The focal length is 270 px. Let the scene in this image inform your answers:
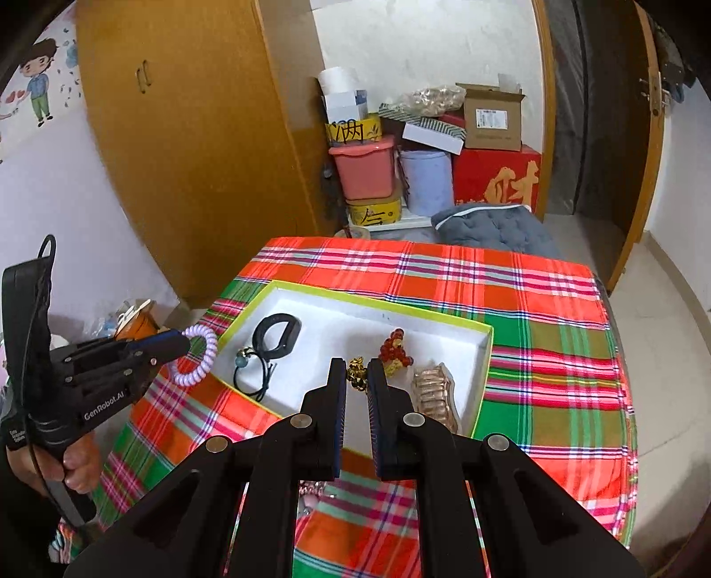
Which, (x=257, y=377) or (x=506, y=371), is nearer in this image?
(x=506, y=371)

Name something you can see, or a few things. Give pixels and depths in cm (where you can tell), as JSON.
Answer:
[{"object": "lilac spiral hair tie", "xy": [200, 356]}, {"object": "gold bead chain", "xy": [356, 376]}, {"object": "plaid tablecloth", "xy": [556, 311], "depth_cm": 27.0}, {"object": "teal bead", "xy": [241, 361], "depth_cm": 29.3}, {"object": "black band", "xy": [278, 334]}, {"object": "red bead bracelet", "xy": [396, 349]}]

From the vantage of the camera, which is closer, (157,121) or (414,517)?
(414,517)

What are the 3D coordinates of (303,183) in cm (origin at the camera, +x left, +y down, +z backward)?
(13.9, -31.9, -70.3)

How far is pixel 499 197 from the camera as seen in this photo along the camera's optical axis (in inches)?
38.21

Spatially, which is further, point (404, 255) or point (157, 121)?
point (157, 121)

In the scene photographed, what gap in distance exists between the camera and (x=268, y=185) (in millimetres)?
709

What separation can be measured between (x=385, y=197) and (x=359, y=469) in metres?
0.924

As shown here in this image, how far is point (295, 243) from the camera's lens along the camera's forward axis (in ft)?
1.575

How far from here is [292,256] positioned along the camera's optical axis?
450mm

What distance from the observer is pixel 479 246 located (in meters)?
0.711

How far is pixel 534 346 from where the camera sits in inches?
9.69

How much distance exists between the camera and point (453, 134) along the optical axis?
77.3 centimetres

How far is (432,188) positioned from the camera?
36.40 inches

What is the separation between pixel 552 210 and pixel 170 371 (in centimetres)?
189.5

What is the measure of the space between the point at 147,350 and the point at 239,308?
22.5 cm

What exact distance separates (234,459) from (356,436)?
0.182 meters

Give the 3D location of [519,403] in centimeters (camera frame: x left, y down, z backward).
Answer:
(-15.6, 9.9, -21.1)
